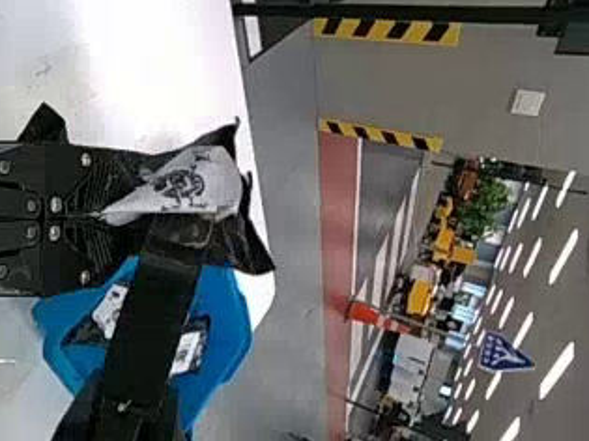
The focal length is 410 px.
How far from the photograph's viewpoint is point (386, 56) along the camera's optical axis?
2273mm

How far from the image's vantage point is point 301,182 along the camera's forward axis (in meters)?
2.847

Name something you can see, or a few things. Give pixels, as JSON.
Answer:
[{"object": "black packet", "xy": [187, 184]}]

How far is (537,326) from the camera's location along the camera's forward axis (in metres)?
6.595

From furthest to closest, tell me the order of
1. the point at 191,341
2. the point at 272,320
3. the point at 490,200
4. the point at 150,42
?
the point at 490,200, the point at 272,320, the point at 191,341, the point at 150,42

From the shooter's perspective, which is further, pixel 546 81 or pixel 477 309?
pixel 477 309

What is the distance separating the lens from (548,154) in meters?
2.211

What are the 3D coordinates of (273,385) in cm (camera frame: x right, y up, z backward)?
(-18.4, -141.9, -345.5)

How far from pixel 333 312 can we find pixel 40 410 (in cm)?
442.1

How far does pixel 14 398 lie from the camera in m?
0.351

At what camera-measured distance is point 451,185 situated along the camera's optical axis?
10.874 meters

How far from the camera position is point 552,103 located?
2.063m

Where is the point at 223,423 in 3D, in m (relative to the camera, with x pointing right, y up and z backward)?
(-0.500, -1.418, -2.782)

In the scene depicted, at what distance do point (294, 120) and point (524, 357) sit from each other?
375.3 cm

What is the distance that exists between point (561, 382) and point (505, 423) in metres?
1.301

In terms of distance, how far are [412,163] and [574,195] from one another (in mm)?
2989

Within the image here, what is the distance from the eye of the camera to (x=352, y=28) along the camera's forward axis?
2.259 meters

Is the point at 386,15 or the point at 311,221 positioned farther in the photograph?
the point at 311,221
